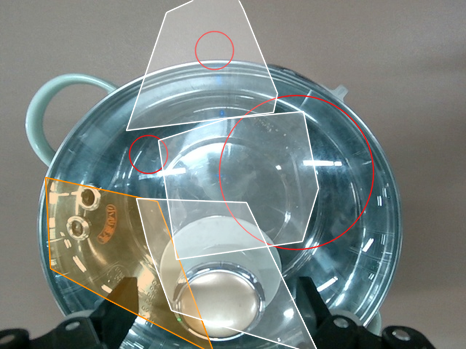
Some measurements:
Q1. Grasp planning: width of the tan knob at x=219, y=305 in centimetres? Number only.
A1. 3.6

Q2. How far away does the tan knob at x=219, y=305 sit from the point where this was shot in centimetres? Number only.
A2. 13.3

